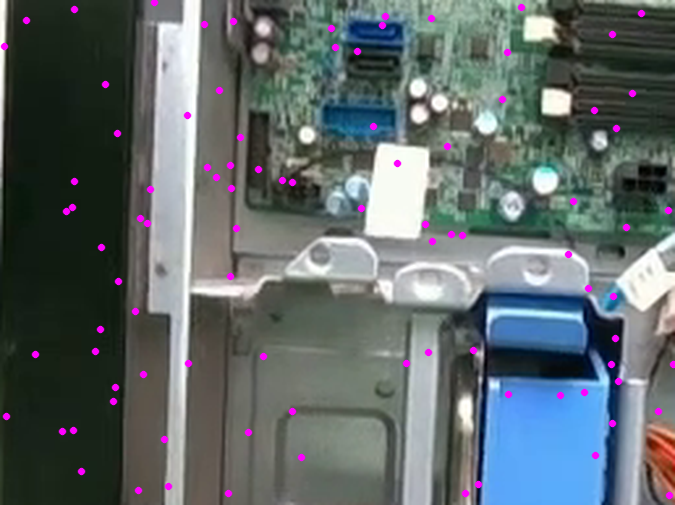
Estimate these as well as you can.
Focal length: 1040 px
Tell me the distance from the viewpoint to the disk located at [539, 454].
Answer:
0.171m
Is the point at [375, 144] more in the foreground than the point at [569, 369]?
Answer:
no
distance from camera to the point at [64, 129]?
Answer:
0.164m
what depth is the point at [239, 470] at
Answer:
0.332m
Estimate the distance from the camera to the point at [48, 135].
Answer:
0.164m
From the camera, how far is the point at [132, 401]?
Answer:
0.164m
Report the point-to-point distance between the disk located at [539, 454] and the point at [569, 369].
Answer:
0.016m
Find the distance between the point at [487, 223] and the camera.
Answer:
0.313m
